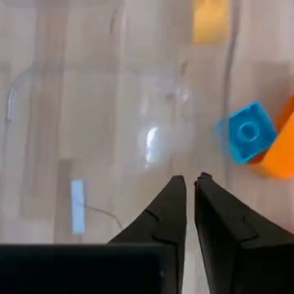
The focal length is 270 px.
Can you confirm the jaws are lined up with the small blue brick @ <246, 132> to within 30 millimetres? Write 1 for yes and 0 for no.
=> 0
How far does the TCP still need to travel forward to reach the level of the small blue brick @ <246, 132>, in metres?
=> 0.078
